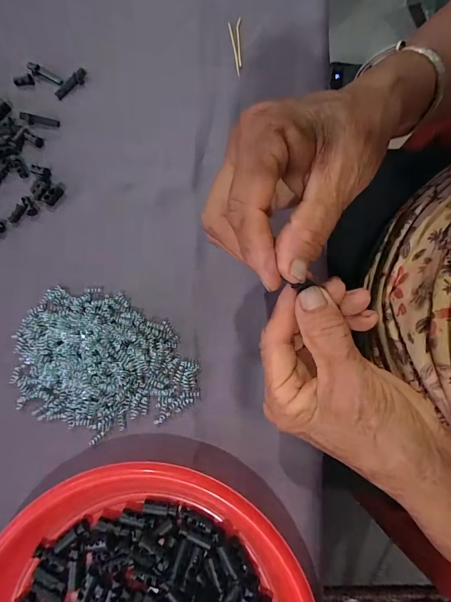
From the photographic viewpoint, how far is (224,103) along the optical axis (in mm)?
298

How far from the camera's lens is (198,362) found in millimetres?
246

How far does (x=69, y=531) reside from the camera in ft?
0.731

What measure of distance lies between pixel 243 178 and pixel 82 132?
221mm

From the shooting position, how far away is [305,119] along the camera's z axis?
14.2 centimetres

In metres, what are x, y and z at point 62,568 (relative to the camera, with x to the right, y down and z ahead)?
(-0.113, 0.186, 0.217)

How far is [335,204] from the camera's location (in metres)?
0.150

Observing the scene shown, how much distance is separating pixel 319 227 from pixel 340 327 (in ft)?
0.167

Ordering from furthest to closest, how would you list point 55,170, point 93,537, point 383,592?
point 383,592 > point 55,170 > point 93,537

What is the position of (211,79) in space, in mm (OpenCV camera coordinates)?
(-13, -205, 289)

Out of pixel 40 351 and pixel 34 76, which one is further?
pixel 34 76

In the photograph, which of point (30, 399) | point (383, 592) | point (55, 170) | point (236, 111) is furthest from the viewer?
point (383, 592)

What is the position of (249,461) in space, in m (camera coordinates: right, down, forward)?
(0.018, 0.120, 0.234)

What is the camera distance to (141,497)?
227mm

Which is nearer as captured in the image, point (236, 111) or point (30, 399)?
point (30, 399)

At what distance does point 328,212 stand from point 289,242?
0.023 m

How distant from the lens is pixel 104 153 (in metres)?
0.280

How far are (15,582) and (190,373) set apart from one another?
0.182m

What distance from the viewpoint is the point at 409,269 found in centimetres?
27.1

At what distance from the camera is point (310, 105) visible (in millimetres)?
144

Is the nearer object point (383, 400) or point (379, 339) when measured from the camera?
point (383, 400)

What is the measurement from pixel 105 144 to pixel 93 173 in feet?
0.101

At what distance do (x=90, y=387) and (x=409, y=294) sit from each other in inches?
10.38
